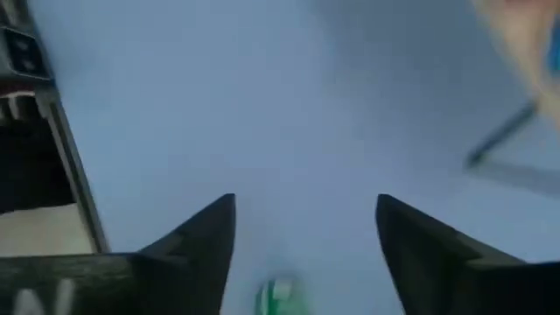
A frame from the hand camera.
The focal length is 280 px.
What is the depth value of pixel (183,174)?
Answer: 32 cm.
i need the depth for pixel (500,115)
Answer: 33 cm.
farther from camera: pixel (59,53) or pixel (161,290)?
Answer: Pixel (59,53).
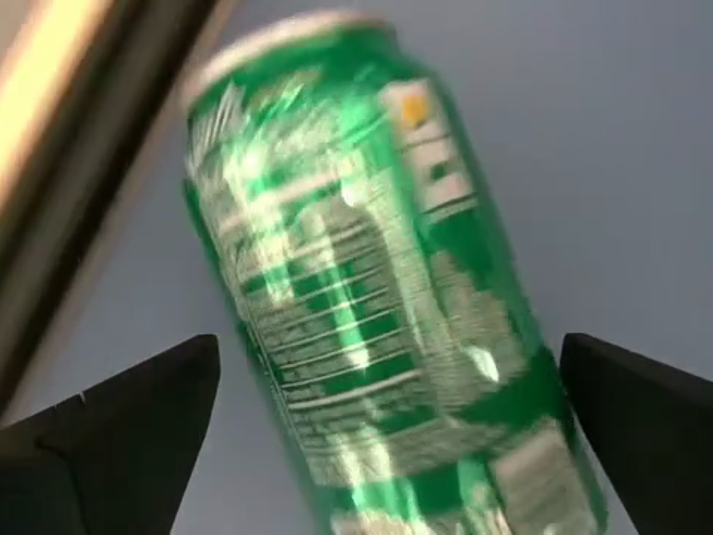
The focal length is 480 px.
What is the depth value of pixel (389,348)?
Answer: 8 cm.
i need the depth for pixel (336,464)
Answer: 8 cm.
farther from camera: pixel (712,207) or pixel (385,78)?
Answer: Pixel (712,207).
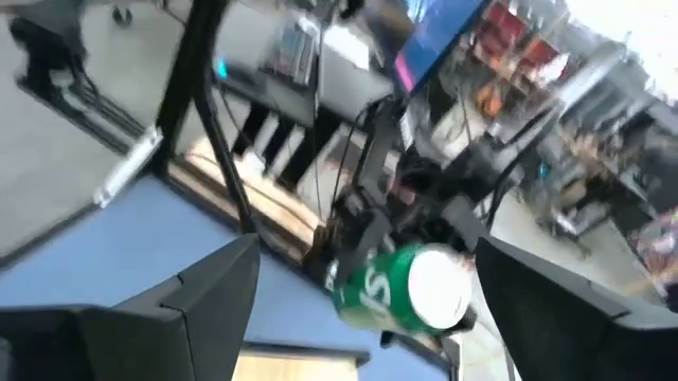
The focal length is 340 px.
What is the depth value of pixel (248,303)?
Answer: 9 cm.
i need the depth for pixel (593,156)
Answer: 360 cm.
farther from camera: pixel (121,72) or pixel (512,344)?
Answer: Pixel (121,72).
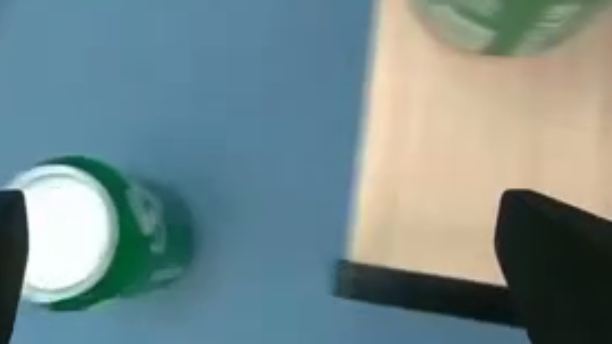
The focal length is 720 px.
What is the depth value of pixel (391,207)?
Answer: 28 cm.
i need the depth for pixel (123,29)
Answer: 43 cm.
